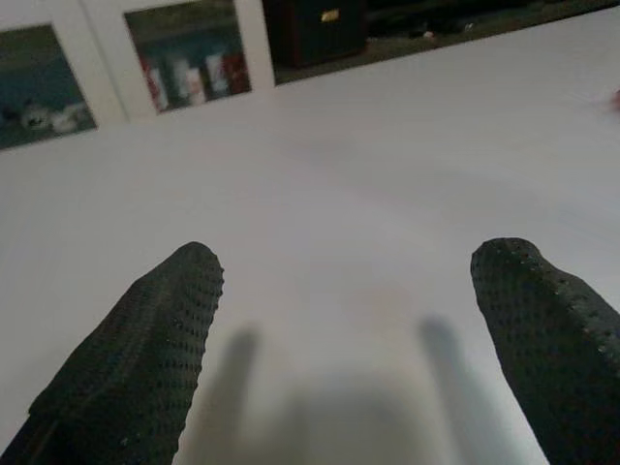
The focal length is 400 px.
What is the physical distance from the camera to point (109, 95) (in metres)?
0.914

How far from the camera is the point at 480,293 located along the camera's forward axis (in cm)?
9.8

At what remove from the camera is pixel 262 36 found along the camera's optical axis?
0.995 metres

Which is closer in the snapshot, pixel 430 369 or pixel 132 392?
pixel 132 392

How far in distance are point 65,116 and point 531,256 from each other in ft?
3.554

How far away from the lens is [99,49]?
2.865ft

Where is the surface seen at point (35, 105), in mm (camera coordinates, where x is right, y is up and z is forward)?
(-625, 288, 888)

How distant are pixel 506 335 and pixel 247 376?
0.122 m

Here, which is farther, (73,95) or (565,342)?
(73,95)

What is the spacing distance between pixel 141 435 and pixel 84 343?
0.017 meters

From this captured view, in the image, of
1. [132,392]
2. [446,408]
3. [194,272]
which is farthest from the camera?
[446,408]

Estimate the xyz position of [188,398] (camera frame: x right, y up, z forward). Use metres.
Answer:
(-0.024, -0.033, 0.076)

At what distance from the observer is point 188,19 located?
36.79 inches

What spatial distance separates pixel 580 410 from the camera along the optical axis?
62 millimetres

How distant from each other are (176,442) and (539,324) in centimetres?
7.1

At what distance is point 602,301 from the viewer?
0.068 m

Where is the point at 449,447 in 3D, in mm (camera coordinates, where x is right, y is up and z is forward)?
(50, -76, 138)

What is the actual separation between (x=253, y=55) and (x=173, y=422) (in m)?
1.063

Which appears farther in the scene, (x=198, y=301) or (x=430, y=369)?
(x=430, y=369)

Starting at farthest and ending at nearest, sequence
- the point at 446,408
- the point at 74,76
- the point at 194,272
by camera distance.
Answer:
the point at 74,76 > the point at 446,408 > the point at 194,272

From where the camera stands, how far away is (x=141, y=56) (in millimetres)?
930

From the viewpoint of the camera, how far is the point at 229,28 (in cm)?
97.6

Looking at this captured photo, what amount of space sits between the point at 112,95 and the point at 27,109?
185 millimetres
